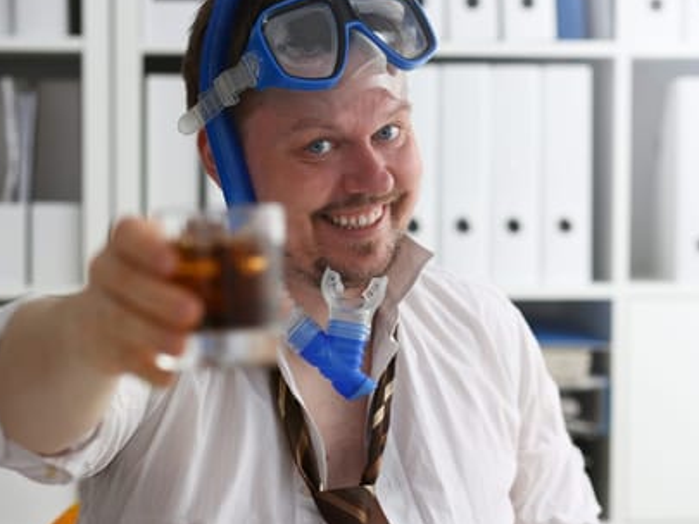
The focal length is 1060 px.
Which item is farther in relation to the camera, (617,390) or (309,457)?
(617,390)

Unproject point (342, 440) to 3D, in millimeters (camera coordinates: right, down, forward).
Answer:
(-8, 201, 1203)

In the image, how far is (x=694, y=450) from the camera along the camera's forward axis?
2.31 m

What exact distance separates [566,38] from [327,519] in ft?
4.96

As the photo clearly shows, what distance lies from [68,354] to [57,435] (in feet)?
0.31

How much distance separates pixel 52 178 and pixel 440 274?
1.09 m

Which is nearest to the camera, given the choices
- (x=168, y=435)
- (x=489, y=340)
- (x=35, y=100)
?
(x=168, y=435)

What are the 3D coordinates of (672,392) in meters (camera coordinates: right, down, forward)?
(0.68, 0.28, 2.31)

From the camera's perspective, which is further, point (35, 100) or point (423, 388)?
point (35, 100)

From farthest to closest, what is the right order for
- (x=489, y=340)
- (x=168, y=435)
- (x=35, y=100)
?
(x=35, y=100) > (x=489, y=340) > (x=168, y=435)

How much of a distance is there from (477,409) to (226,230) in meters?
0.72

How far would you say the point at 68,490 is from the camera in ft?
7.12

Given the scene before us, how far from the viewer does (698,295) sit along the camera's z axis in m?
2.32

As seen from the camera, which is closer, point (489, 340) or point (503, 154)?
point (489, 340)

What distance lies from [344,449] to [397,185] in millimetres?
301

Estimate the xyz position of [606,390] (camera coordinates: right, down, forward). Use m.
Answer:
(0.55, 0.27, 2.32)

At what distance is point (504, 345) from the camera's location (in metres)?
1.34

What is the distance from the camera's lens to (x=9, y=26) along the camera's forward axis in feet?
6.98

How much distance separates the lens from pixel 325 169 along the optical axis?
45.3 inches

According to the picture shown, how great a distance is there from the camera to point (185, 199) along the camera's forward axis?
2.15 m

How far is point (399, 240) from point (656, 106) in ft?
5.28

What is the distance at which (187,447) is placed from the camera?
1.09 meters

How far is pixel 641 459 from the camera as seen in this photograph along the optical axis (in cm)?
230
